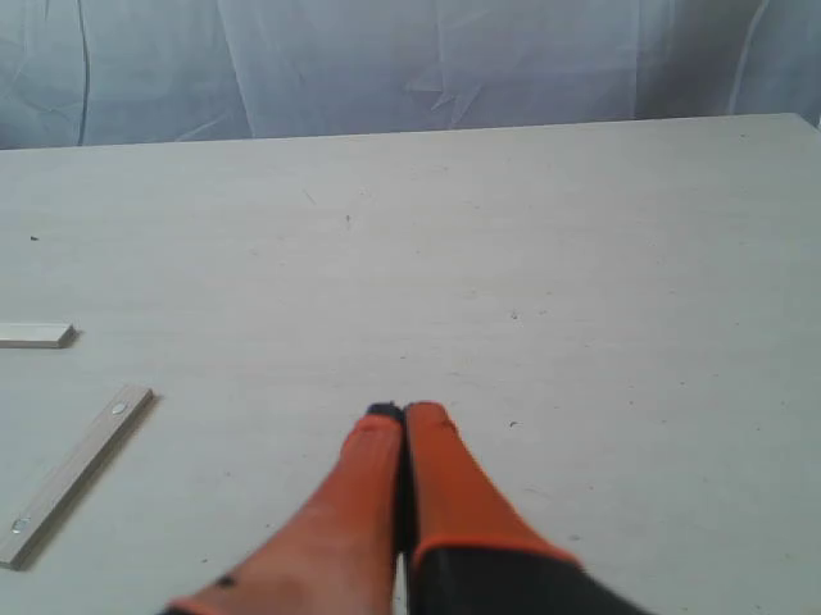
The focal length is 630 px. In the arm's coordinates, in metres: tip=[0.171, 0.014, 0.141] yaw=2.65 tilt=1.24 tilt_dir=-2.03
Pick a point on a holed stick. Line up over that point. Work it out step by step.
Holed stick: at (76, 473)
Going straight down, the gripper lands: below the picture
Gap right in the picture: about -0.185 m
Gap up in the picture: about 0.120 m
Picture right, in the arm's axes = (cos(yaw), sin(yaw)) = (cos(2.65), sin(2.65)) = (-0.882, 0.472)
Picture up, in the arm's axes = (-sin(yaw), cos(yaw)) = (-0.472, -0.882)
Move = gap right * picture right + gap up * picture up = -0.185 * (-0.882, 0.472) + 0.120 * (-0.472, -0.882) = (0.107, -0.193) m
New position = tip + move = (0.171, 0.014) + (0.107, -0.193) = (0.278, -0.179) m
Distance to move = sqrt(0.107^2 + (-0.193)^2) = 0.221 m
Already lined up (within 0.02 m)? 0.221 >= 0.02, so no
